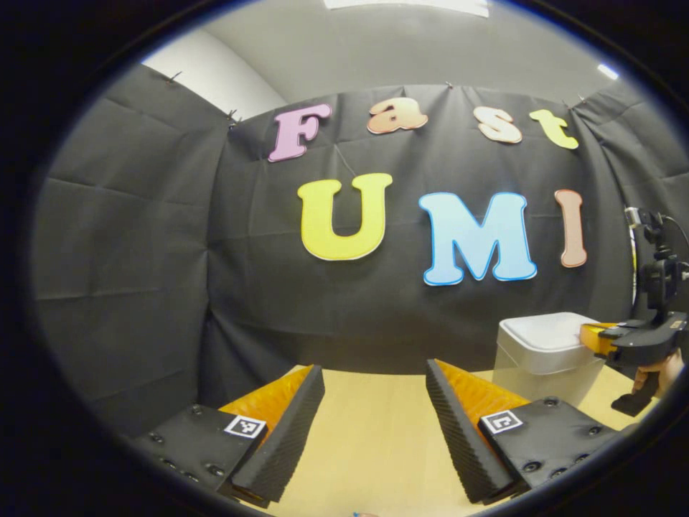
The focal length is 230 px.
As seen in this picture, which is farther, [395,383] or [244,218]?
[244,218]

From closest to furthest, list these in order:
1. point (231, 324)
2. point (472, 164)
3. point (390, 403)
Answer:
point (390, 403) < point (472, 164) < point (231, 324)

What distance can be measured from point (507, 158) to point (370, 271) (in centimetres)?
79.6

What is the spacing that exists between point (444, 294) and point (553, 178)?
2.609 feet

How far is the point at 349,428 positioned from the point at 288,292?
584mm

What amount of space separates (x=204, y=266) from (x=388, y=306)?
33.69 inches

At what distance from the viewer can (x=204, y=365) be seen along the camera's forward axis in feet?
2.860

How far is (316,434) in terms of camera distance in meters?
0.410

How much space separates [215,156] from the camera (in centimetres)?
99.4

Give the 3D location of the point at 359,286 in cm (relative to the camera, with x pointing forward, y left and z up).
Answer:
(79.5, -5.3, -11.0)

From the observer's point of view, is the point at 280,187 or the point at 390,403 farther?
the point at 280,187

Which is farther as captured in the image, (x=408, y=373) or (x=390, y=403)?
(x=408, y=373)

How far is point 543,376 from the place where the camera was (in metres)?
0.227

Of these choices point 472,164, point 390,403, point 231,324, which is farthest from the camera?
point 231,324

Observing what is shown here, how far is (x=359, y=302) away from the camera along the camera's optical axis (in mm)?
793

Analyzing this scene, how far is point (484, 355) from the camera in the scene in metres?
0.661

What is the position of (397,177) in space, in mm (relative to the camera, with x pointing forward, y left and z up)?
(803, -193, 349)

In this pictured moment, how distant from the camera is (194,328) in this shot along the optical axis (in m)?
0.828

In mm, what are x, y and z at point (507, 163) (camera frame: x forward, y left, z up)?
(696, -659, 460)

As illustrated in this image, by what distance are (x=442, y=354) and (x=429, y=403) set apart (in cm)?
24.2

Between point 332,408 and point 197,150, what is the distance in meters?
1.369

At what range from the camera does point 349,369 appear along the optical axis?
2.619ft

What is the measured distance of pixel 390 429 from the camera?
0.417m
